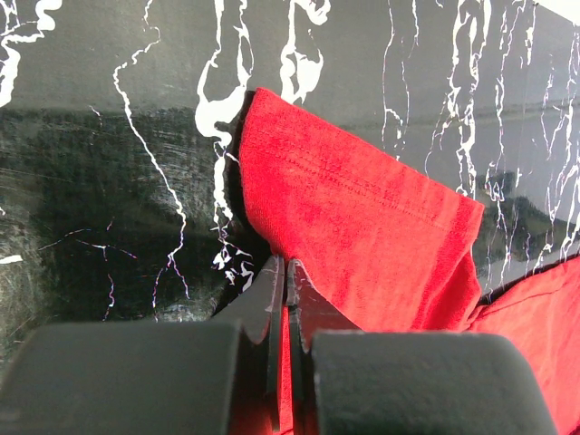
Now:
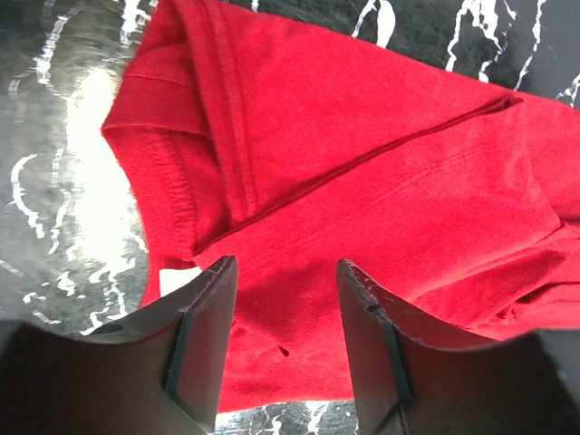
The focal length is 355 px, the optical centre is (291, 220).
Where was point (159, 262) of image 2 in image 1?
out of view
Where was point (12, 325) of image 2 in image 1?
on the gripper
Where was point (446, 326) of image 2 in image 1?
on the gripper
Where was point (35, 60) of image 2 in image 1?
out of view
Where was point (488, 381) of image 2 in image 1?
on the gripper
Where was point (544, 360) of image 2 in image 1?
on the gripper
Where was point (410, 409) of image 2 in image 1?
on the gripper
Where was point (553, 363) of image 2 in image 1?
on the gripper
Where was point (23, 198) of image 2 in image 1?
out of view
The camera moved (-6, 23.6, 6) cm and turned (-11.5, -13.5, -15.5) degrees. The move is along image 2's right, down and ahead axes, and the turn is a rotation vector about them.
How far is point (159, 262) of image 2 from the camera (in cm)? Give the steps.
Match in image 1: out of view, so can't triangulate
Depth by eye ≈ 18.3 cm
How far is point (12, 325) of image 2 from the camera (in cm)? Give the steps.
Match in image 1: it moves with the camera, so can't triangulate
Depth by eye ≈ 3.5 cm
